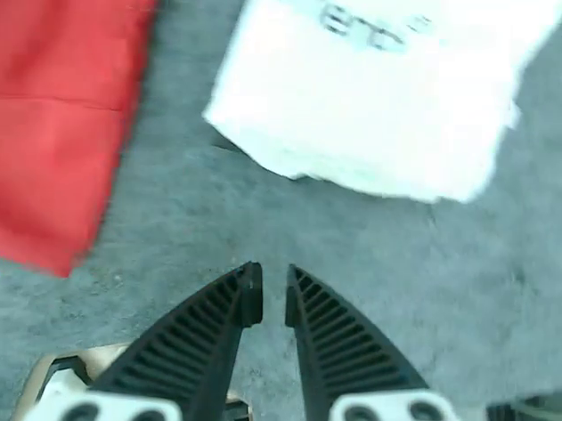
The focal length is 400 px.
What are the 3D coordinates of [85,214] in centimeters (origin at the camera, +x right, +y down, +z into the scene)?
(-11.4, 0.2, 23.8)

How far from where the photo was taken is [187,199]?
0.811 ft

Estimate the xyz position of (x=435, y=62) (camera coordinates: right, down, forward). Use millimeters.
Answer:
(79, -76, 204)

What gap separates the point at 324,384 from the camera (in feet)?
0.276

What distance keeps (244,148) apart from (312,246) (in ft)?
0.303

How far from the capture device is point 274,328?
26.9 cm

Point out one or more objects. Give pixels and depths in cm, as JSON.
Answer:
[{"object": "folded white shirt", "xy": [380, 94], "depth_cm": 19.9}]

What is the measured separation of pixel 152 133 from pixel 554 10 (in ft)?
0.741

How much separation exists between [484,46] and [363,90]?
0.228 ft

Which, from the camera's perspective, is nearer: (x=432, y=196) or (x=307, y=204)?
(x=432, y=196)

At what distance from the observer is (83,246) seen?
24.0cm

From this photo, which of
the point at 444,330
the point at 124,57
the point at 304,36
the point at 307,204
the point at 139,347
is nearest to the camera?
the point at 139,347

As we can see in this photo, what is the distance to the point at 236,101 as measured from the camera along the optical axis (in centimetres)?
19.0

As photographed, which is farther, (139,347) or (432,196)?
(432,196)

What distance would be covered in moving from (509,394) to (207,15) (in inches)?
13.63

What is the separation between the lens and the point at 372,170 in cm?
19.4

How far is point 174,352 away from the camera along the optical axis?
0.091m

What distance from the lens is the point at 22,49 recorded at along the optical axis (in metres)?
0.220
